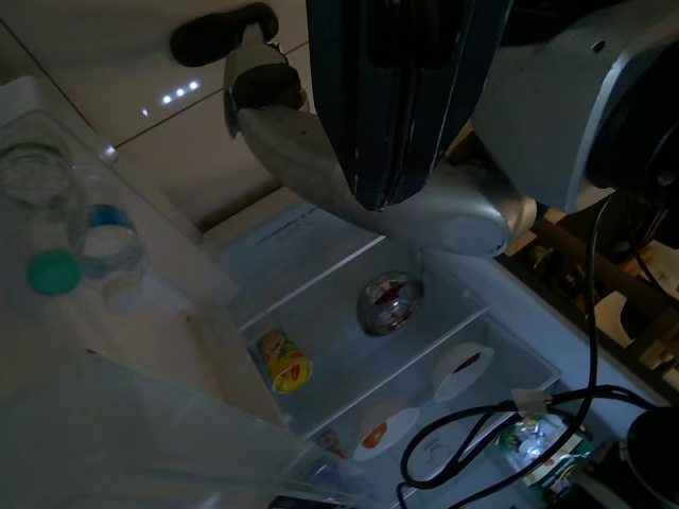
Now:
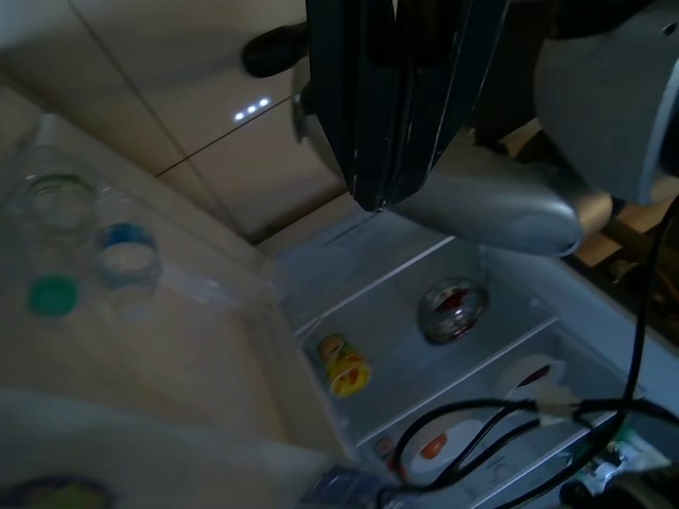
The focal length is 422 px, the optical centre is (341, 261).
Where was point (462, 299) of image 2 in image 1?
[399, 292]
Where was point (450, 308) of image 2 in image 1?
[388, 300]
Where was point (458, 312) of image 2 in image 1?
[396, 304]
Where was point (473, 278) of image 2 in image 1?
[409, 271]
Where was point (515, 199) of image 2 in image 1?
[448, 203]
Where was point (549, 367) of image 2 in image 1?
[479, 354]
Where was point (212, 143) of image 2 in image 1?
[139, 135]
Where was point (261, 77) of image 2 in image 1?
[191, 66]
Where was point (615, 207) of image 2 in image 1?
[539, 212]
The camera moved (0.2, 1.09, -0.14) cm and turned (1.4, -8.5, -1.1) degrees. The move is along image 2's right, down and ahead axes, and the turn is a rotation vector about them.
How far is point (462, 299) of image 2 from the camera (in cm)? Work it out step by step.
Match in image 1: (399, 292)
Lens distortion: small
Without the rotation = (399, 292) rotated by (-1.4, 8.5, 1.1) degrees = (464, 305)
Shift in y = 305 - 299 = 6 px, too small to triangulate
Depth by eye ≈ 84.1 cm
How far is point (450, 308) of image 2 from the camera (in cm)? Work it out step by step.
Match in image 1: (388, 300)
Lens distortion: small
Without the rotation = (388, 300) rotated by (-1.4, 8.5, 1.1) degrees = (452, 313)
Shift in y = 313 - 308 = 5 px, too small to triangulate
Depth by eye ≈ 84.3 cm
